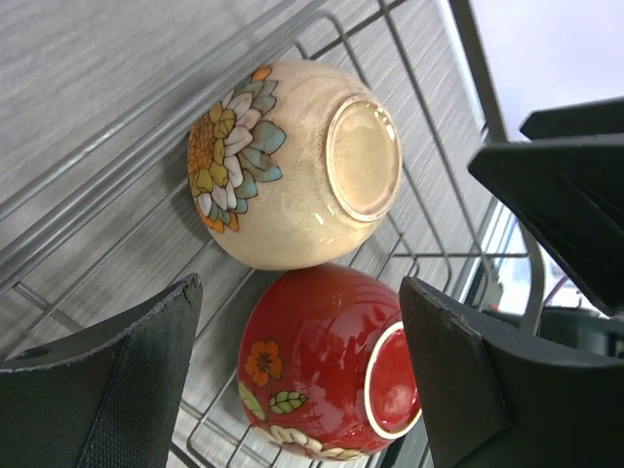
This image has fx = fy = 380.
Which has more distance from the camera: the red bowl at x=327, y=366 or the beige bowl at x=293, y=166?
Answer:
red bowl
Which has more distance from the camera: pixel x=434, y=43 or pixel x=469, y=328?
Answer:
pixel x=434, y=43
Which has more distance from the camera: pixel x=277, y=181 or pixel x=201, y=39?
Answer:
pixel x=201, y=39
Which has more distance from the camera: pixel x=366, y=206 or pixel x=418, y=54?
Answer:
pixel x=418, y=54
What depth would a depth sensor at the camera report for pixel x=262, y=182? I need it in inches. No need to be exact.
Answer:
6
Using depth, how far is the beige bowl at x=293, y=166 from the red bowl at x=327, y=366? I need it in inches. No need to be exact.
Answer:
4
Distance of pixel x=201, y=39 relative to pixel x=434, y=43? I need it in inches. No need to be exact.
Answer:
11
